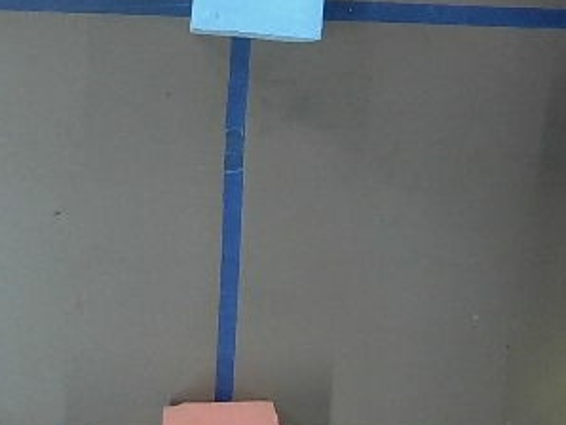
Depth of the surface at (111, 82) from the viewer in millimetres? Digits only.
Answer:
450
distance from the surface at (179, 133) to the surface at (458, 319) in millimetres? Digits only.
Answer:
184
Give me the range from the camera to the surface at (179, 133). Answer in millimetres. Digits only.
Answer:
459
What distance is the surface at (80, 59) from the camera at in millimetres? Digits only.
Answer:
447
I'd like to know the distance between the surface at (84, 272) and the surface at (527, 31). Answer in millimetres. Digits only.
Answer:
263
